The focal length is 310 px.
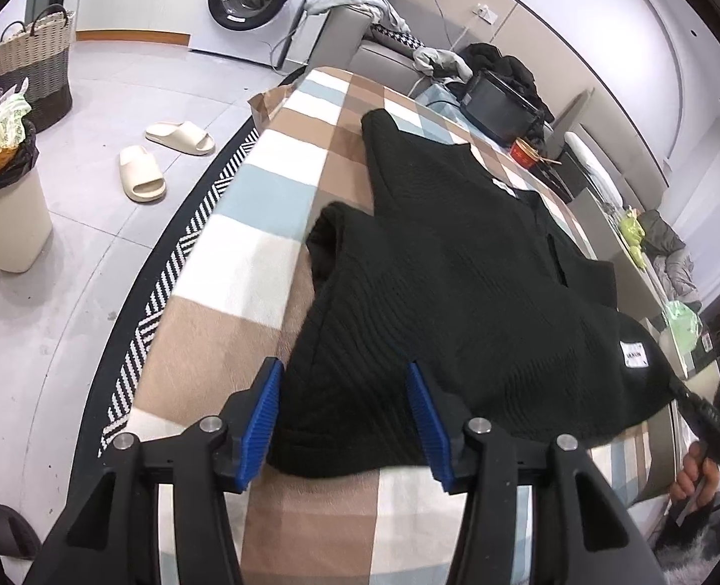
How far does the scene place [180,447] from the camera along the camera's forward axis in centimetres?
6.1

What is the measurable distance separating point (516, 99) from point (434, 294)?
116.3 cm

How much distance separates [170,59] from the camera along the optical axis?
4.022 ft

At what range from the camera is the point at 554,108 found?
2.203 m

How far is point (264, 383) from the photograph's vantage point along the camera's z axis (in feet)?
0.333

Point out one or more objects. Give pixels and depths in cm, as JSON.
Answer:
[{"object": "checked blanket", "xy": [254, 252], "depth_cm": 19.5}]

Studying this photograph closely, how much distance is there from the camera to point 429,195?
0.305 meters

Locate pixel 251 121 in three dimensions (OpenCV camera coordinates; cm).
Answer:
(-47.0, -75.9, 114.2)

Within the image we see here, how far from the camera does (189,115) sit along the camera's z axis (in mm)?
1017

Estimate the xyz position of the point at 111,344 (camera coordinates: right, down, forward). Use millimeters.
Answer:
(-545, 118, 505)

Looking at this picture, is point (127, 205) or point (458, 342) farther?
point (127, 205)

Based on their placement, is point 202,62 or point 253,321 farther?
point 202,62

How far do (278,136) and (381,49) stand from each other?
1557 mm

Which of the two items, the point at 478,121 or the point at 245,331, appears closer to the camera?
the point at 245,331

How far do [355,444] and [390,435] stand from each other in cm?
1.9

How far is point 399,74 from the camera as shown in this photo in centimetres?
132.4

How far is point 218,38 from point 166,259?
1737 millimetres

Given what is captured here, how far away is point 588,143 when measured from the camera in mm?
2097
